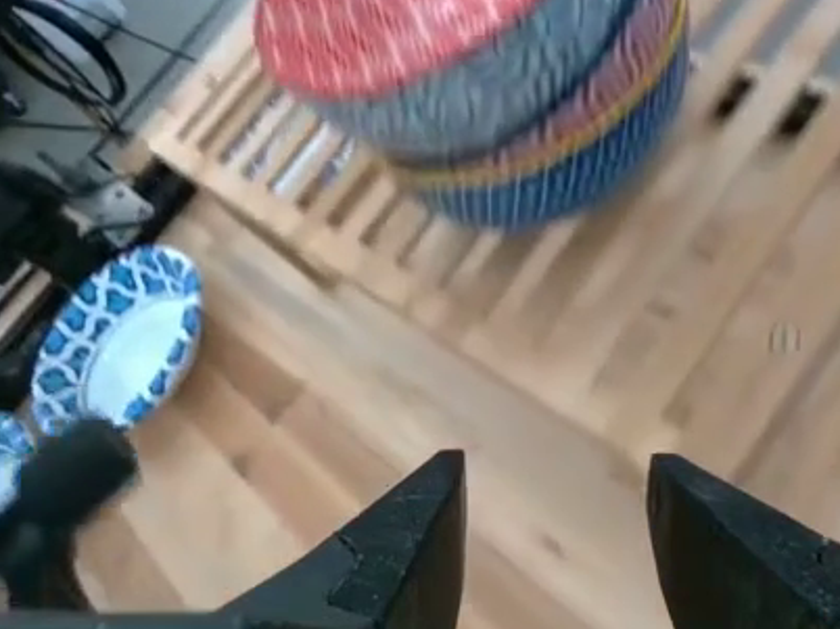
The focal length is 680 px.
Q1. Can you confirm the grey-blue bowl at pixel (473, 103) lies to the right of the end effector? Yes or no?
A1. no

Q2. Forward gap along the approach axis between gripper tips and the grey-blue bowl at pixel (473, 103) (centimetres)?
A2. 10.1

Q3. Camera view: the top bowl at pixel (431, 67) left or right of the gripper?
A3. left

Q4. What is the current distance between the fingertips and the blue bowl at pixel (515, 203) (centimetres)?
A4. 13.9

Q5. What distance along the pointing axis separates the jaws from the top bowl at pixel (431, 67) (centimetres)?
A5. 9.0

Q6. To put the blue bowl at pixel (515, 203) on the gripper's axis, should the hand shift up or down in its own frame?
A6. up

